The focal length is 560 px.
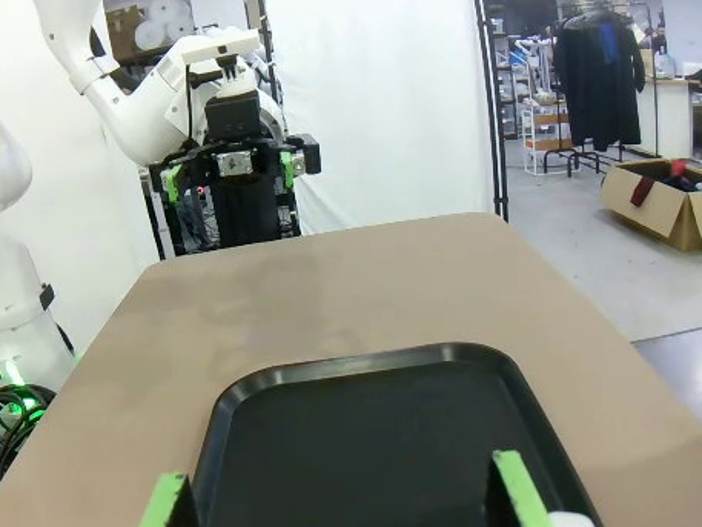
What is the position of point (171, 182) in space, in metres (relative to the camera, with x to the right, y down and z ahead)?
(-0.142, -0.066, 0.419)

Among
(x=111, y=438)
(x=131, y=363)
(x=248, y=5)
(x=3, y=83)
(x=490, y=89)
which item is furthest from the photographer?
(x=248, y=5)

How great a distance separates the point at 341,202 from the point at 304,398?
2.04m

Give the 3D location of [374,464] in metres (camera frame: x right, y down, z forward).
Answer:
(0.019, 0.146, 0.382)

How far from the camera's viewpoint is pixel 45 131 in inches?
58.86

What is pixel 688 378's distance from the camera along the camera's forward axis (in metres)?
1.74

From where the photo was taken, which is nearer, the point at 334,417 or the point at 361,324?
the point at 334,417

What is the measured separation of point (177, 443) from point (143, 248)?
1.44m

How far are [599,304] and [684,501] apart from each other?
90.68 inches

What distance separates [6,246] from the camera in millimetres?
638

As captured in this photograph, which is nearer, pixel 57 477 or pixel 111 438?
pixel 57 477

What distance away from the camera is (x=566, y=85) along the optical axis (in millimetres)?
4183

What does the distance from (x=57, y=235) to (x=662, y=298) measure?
8.480ft

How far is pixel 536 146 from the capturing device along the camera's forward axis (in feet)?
15.84

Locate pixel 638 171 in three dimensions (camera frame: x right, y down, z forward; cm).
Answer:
(189.9, -62.4, 326.0)

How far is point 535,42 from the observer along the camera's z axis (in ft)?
16.87

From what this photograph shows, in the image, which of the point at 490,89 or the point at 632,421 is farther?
the point at 490,89

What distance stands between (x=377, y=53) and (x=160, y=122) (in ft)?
6.22

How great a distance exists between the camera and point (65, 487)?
0.38 meters

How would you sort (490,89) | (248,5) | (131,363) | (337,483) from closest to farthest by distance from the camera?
(337,483)
(131,363)
(490,89)
(248,5)

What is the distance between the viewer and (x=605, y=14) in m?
3.51

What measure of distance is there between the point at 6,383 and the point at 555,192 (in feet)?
13.48

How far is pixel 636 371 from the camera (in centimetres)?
44.4
